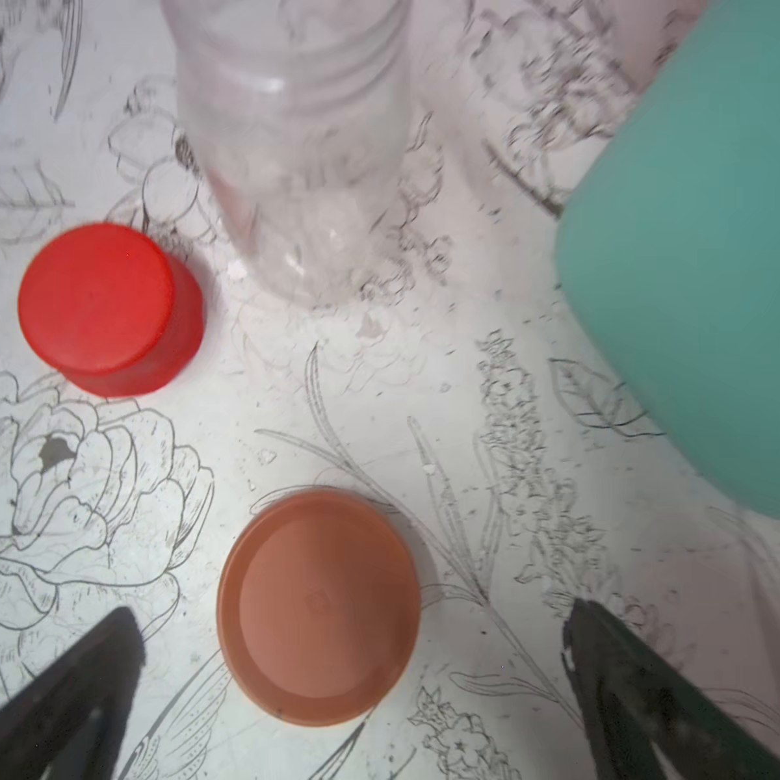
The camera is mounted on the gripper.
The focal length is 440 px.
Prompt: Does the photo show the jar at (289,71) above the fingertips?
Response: yep

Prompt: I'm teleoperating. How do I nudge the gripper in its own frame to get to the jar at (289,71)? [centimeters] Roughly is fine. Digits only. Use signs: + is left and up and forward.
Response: [2, 10, 6]

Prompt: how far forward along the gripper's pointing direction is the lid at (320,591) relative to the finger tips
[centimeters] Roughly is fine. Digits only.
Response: 6

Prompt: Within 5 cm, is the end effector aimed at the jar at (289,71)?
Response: nope

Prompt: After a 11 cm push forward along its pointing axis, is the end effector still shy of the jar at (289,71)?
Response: nope

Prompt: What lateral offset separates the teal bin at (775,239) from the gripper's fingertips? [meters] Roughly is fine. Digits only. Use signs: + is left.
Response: -0.12

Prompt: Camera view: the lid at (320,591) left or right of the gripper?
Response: left

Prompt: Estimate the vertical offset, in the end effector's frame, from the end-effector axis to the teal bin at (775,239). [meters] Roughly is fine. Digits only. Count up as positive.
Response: 0.07

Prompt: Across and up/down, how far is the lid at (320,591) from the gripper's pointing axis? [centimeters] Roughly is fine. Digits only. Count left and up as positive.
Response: [2, -6]

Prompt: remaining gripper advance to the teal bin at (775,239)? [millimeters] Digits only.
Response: 65

